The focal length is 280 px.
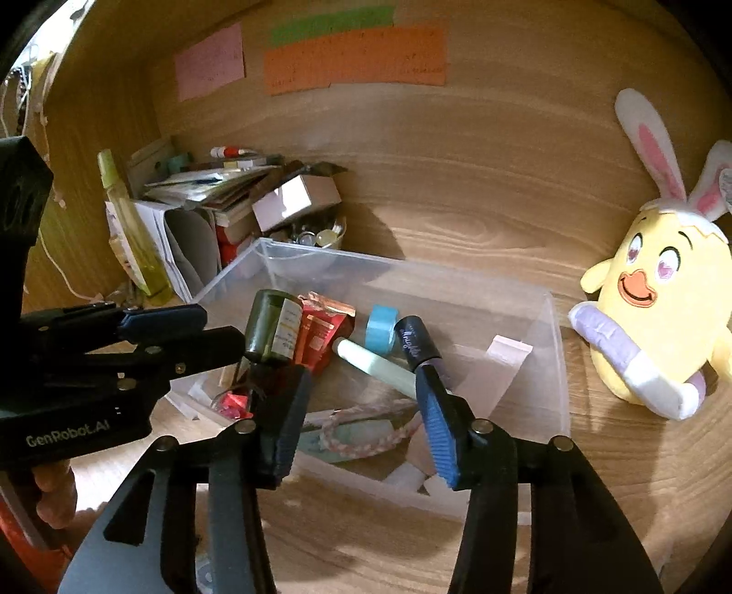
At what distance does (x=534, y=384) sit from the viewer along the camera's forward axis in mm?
163

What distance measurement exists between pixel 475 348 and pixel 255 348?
0.184 m

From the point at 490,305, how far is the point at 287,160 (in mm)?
284

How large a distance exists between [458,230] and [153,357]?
29.6 cm

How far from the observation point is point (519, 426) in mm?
160

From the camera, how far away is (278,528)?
0.447ft

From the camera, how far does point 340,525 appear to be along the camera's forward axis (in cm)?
13.9

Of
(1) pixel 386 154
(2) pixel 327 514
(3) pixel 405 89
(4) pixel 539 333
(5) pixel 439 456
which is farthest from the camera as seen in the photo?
(1) pixel 386 154

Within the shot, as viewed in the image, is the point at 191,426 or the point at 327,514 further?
the point at 191,426

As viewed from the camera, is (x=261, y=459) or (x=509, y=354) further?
(x=509, y=354)

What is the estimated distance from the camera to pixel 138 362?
0.251 ft

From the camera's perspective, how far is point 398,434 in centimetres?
16.9

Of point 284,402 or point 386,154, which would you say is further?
point 386,154

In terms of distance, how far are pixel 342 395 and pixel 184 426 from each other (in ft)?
0.468

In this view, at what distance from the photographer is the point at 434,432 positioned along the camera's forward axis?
0.087m

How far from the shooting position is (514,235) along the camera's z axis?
0.870 ft

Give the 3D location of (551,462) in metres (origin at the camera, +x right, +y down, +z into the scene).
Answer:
(0.055, 0.046, 0.058)

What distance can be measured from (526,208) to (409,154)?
13.3cm

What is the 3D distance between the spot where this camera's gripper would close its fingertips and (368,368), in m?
0.079

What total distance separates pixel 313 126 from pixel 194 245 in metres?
0.187

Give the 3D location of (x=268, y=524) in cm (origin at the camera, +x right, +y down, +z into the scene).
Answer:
(-6.1, 14.6, 13.8)

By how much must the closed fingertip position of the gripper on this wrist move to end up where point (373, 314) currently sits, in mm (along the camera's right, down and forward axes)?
(9, -28, 96)

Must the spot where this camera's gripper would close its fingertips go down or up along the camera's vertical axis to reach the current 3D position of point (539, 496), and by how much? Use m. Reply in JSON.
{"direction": "down", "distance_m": 0.016}

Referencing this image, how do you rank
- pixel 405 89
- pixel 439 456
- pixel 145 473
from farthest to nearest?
pixel 405 89, pixel 439 456, pixel 145 473

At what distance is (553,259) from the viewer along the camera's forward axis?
26.0 cm

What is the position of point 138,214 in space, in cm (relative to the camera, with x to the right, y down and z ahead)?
(-26.2, -10.5, 24.5)

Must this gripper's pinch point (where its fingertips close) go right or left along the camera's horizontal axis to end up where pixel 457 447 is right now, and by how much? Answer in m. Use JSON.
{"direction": "right", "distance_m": 0.026}
